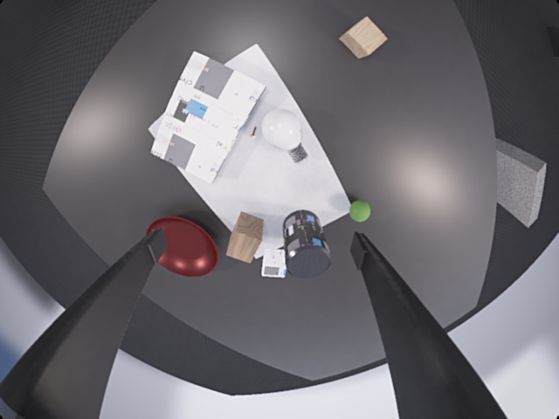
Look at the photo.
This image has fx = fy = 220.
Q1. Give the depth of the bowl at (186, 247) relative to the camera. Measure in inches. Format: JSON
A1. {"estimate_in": 17.3}

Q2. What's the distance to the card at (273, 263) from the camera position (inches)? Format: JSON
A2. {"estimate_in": 18.5}

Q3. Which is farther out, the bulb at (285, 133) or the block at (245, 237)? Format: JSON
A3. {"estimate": "block"}

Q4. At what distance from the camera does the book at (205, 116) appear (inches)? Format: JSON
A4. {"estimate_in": 11.2}

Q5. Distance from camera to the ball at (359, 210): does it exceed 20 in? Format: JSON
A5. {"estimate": false}

